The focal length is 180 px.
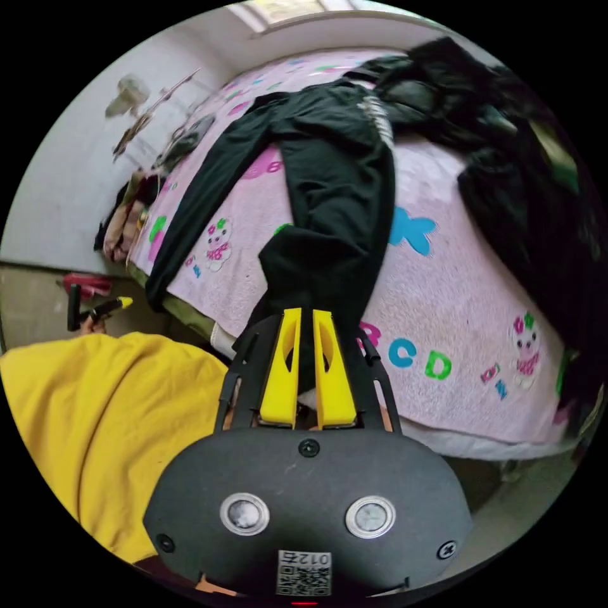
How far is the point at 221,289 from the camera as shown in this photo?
43.0cm

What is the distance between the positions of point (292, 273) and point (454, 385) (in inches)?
13.39

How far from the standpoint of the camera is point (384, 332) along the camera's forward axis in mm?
286

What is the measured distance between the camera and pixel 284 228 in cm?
27.8

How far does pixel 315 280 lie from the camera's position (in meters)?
0.287

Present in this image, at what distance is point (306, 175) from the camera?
34.8 centimetres

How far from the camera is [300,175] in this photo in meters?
0.351

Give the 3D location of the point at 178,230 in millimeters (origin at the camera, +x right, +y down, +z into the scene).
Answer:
(-460, -291, 512)

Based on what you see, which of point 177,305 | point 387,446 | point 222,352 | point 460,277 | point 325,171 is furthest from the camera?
point 177,305

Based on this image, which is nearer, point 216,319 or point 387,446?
point 387,446

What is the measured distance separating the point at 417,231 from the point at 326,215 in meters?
0.173

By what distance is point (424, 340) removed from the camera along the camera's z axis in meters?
0.262

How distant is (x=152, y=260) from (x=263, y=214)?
0.623 metres

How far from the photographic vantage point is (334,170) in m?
0.332

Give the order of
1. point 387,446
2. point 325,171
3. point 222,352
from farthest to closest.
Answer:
point 222,352 > point 325,171 > point 387,446

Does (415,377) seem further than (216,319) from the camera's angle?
No

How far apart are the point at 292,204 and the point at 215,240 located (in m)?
0.261

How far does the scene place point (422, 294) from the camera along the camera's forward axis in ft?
0.885

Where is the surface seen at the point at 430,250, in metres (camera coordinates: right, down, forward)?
(0.227, -0.110, 0.267)

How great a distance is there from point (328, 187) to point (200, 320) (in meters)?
0.468

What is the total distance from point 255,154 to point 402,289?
59.2 centimetres

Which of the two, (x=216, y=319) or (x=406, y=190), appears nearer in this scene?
(x=406, y=190)

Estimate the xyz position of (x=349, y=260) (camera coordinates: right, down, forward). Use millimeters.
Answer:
(67, -78, 265)
